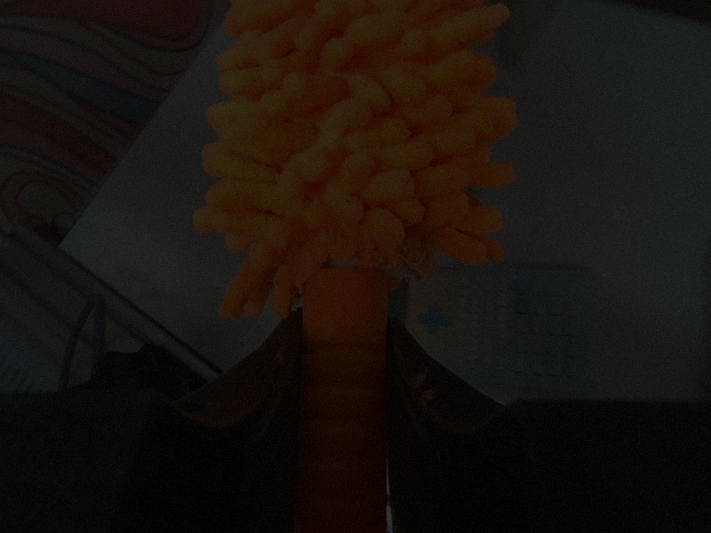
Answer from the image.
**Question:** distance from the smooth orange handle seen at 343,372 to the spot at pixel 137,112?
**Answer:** 515 millimeters

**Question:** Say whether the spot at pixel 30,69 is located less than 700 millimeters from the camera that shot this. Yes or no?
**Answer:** yes

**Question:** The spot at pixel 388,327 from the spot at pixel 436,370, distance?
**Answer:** 34 millimeters

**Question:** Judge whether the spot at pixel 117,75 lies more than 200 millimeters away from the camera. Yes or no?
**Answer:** yes

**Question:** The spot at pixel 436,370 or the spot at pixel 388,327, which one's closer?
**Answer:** the spot at pixel 436,370

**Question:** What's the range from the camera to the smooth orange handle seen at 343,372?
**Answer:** 113 millimeters

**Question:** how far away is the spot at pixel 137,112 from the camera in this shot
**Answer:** 519 millimeters

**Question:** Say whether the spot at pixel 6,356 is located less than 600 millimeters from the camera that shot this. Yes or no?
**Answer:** yes

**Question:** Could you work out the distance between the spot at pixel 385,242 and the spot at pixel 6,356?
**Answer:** 452 millimeters

